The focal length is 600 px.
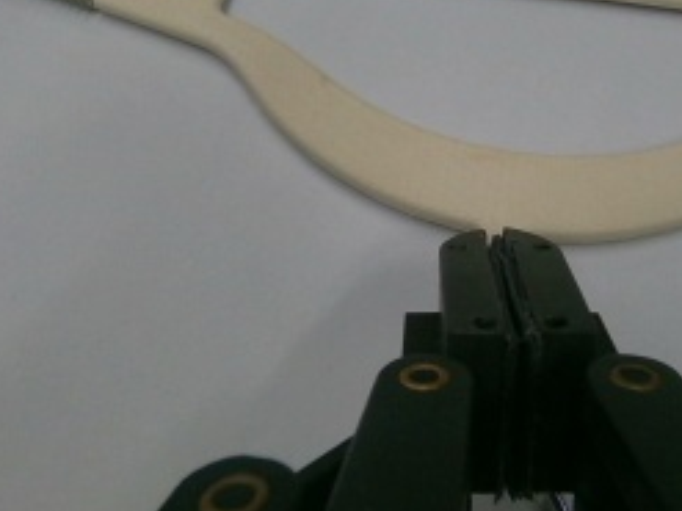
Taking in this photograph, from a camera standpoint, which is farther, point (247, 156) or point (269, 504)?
point (247, 156)

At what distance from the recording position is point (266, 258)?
0.123 meters

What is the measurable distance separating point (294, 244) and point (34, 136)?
64mm

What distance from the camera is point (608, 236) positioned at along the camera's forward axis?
10.5 centimetres

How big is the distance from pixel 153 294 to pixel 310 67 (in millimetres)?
59

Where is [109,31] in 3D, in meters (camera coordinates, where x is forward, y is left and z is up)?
(0.150, 0.054, 0.053)

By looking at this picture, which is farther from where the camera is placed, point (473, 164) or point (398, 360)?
point (473, 164)

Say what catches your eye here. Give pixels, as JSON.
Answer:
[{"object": "cream hanger", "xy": [498, 175]}]

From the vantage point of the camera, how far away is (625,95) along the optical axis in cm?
12.4

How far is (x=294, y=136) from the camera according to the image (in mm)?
131

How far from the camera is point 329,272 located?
120 millimetres

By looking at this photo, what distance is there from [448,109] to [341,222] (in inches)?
1.38

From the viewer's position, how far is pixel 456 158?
0.358ft

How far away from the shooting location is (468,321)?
0.075m

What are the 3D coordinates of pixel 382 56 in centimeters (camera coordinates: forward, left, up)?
(13.7, -1.0, 4.6)

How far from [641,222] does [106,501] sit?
111 mm

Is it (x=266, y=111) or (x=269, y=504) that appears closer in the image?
(x=269, y=504)

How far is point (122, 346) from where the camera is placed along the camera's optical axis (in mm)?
121
